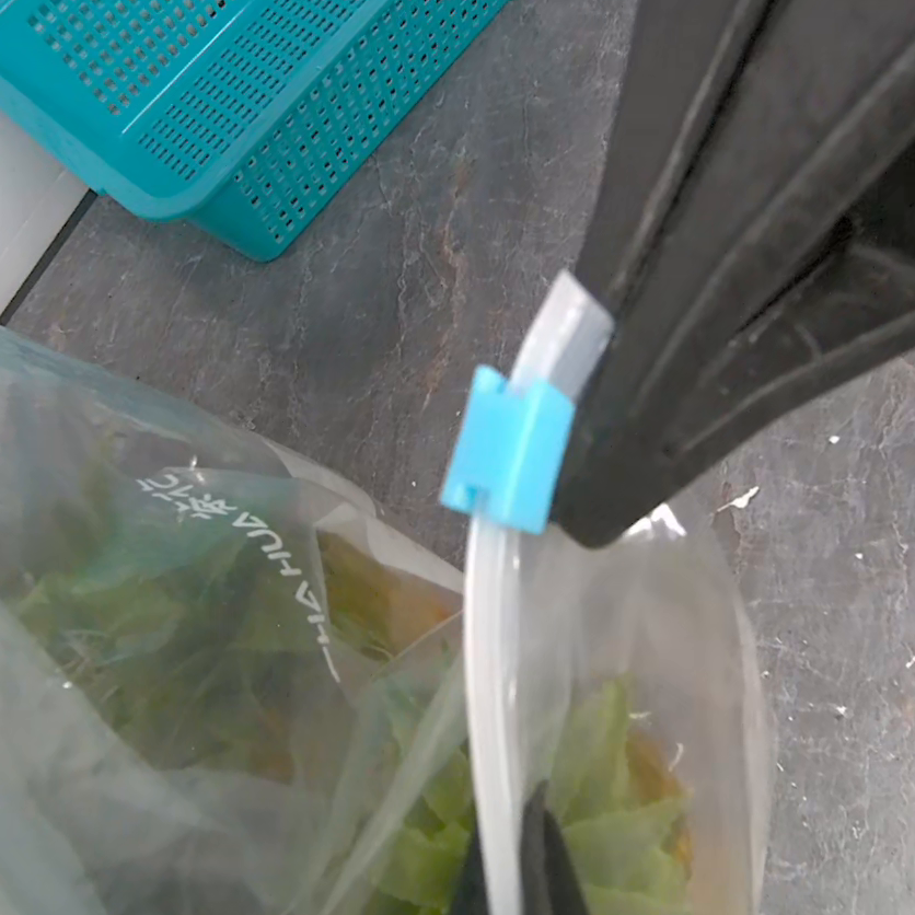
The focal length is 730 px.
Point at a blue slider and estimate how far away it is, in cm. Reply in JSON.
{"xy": [514, 428], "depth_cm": 7.6}
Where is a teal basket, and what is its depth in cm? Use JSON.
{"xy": [223, 35], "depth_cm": 58.9}
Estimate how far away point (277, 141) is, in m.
0.426
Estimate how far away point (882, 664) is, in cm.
34.5
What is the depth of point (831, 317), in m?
0.102
